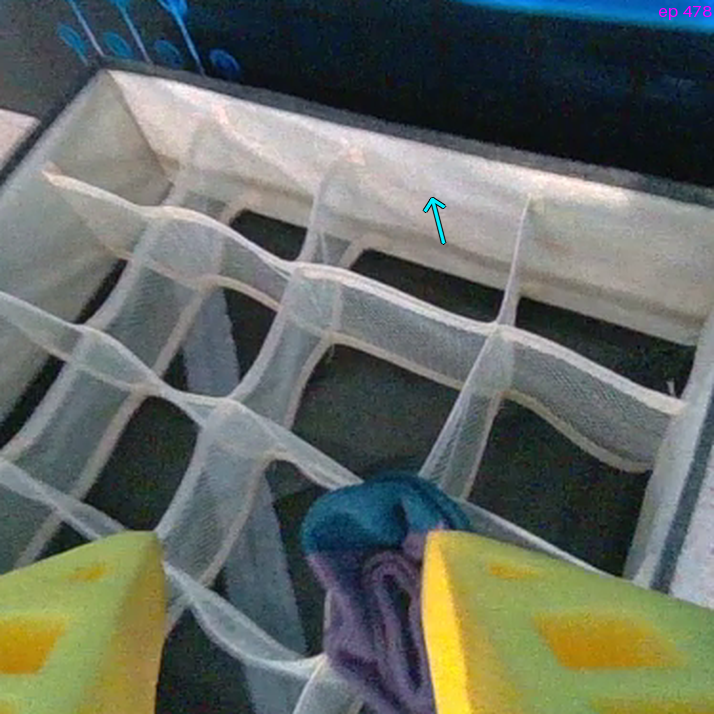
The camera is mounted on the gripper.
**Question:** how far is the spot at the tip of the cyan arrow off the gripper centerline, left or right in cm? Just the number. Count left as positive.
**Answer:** -5.9

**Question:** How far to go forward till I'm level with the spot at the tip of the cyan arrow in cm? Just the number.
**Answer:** 22.2

